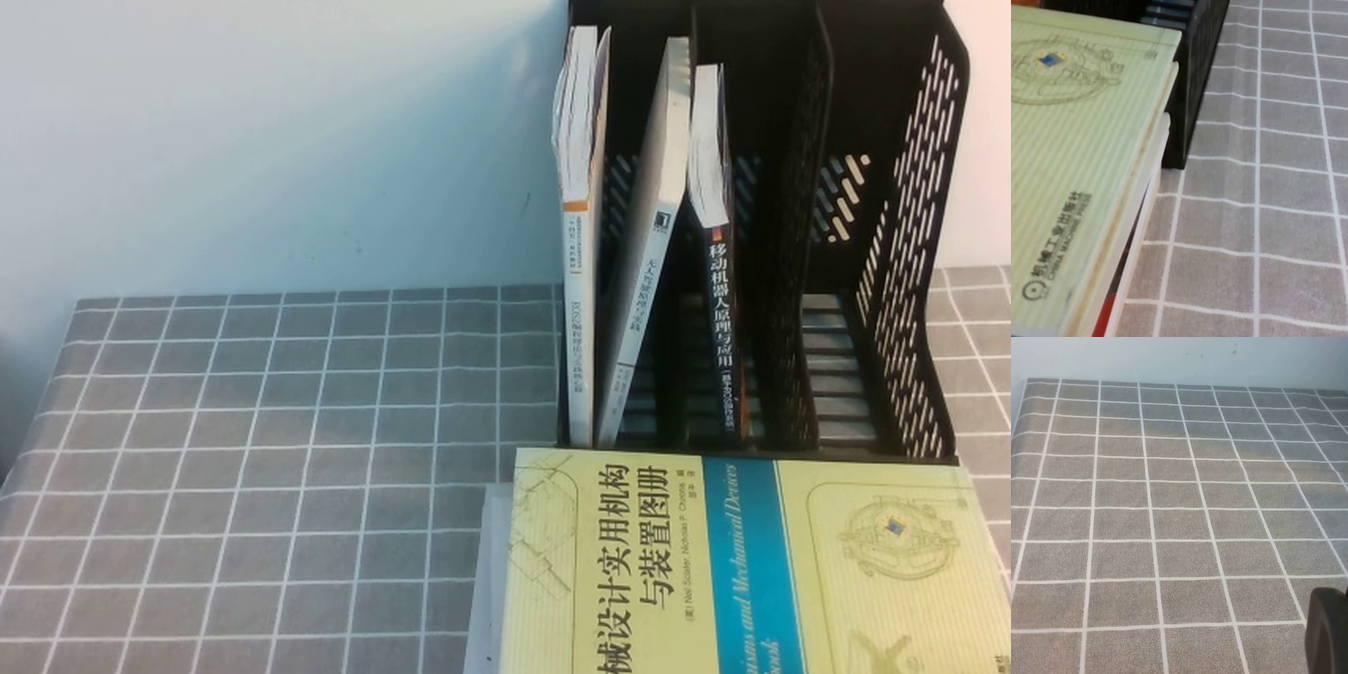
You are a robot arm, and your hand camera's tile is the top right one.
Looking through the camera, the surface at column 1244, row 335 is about 27.8 centimetres away.
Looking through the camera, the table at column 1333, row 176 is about 37.0 centimetres away.
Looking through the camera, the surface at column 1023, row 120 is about 22.1 centimetres away.
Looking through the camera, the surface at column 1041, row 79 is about 24.2 centimetres away.
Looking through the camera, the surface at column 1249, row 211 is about 34.0 centimetres away.
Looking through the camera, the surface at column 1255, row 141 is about 39.1 centimetres away.
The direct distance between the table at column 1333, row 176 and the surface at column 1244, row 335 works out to 14.1 centimetres.
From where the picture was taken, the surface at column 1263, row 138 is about 39.5 centimetres away.
